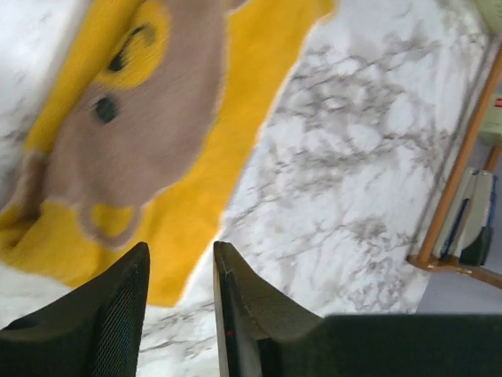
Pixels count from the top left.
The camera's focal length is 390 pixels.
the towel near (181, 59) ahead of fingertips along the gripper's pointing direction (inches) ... 3.3
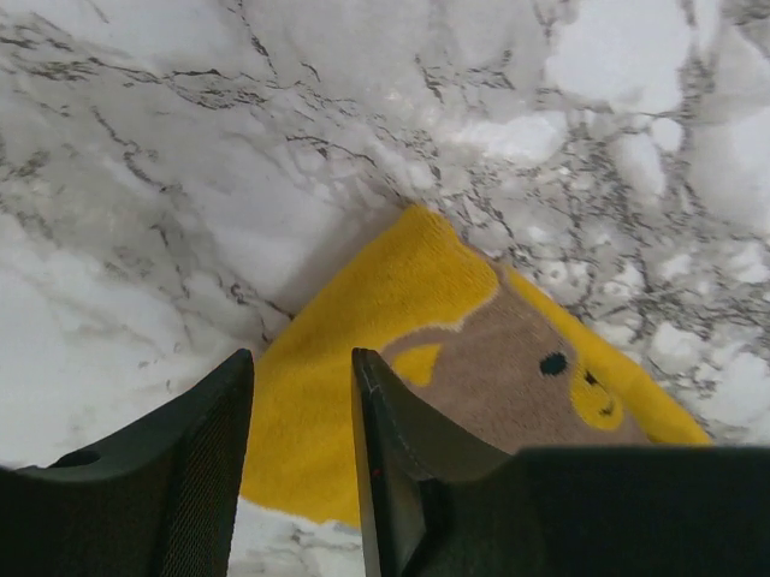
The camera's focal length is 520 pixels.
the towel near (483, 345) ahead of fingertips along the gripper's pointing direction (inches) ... 1.0
